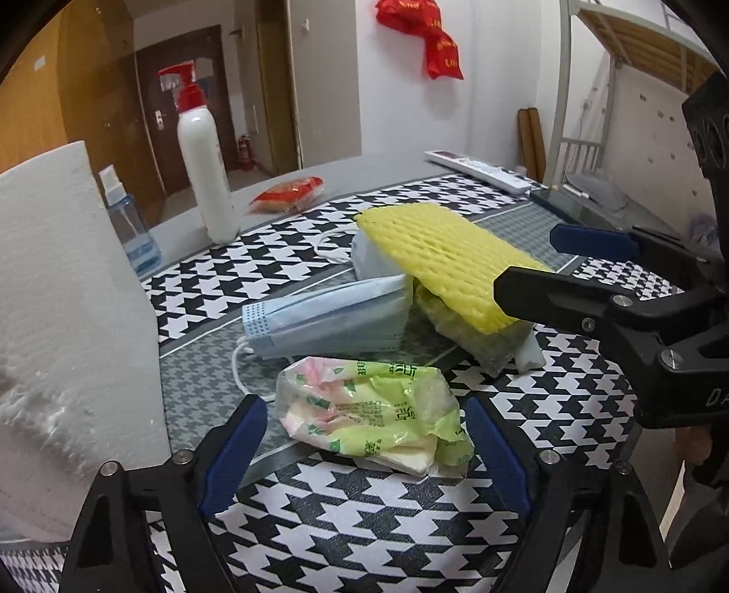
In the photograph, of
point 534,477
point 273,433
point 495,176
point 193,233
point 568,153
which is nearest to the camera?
point 534,477

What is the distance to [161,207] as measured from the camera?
242.6 centimetres

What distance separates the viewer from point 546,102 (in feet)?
5.06

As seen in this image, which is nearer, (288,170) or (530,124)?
(530,124)

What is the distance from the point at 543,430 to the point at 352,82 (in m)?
1.43

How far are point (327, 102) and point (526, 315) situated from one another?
163.5 cm

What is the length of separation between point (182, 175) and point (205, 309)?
3.68 metres

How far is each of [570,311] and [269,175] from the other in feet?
10.53

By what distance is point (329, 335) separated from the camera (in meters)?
0.15

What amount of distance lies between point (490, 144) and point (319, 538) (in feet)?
7.01

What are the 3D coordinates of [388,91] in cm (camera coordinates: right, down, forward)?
(11.2, -96.9, 112.0)

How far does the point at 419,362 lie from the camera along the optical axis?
162mm

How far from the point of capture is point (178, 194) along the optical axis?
2.82 m

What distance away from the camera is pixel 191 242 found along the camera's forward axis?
0.954 ft

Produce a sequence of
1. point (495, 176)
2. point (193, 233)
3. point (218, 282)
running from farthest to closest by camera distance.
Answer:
point (495, 176), point (193, 233), point (218, 282)

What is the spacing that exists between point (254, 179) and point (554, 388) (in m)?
3.22

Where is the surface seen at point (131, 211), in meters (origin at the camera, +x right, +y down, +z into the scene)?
(-0.243, -0.095, 0.222)

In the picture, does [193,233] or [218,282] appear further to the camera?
[193,233]

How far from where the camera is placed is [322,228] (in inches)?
11.23

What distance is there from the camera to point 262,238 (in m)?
0.28

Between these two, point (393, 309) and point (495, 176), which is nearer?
point (393, 309)

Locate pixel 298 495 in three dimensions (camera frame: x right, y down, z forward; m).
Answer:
(-0.031, 0.090, 0.108)

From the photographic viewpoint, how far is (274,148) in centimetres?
236.6
